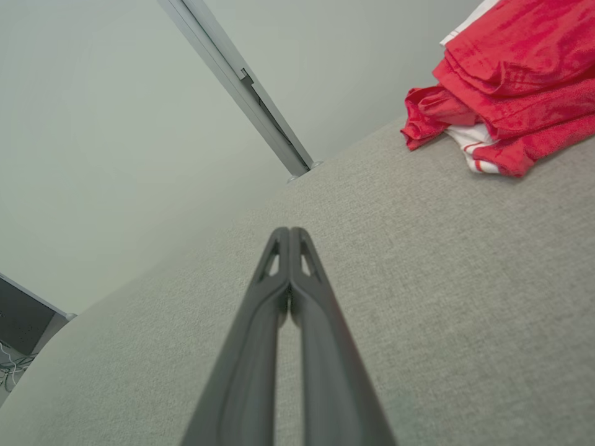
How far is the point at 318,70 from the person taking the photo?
61.7 cm

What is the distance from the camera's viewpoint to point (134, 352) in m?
0.34

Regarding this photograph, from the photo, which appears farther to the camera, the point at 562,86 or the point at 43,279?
the point at 43,279

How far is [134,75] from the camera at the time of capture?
612 mm

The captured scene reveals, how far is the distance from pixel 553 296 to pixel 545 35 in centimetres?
20.5

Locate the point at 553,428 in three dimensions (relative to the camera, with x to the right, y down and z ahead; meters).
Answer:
(0.105, 0.085, 0.120)

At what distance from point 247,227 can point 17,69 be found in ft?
2.12

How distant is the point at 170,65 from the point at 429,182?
585 mm

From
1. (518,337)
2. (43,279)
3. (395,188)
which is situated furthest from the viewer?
(43,279)

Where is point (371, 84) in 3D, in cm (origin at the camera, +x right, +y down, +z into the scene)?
(15.7, -29.5, 63.6)

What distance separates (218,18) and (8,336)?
2.15m

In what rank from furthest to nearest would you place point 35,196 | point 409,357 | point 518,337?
point 35,196, point 409,357, point 518,337

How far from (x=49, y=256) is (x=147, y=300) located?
0.74 metres

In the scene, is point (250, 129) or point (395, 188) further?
point (250, 129)

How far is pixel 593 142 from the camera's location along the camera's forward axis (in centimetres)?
19.7

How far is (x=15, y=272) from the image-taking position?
3.098 ft

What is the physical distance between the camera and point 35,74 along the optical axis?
60.3cm

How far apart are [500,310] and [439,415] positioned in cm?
6.3

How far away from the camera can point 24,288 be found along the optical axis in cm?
99.1

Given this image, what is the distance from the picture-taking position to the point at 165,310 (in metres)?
0.36

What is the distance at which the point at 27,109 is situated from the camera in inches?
25.42

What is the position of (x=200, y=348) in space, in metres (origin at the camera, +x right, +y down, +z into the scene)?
(-0.088, 0.114, 0.273)
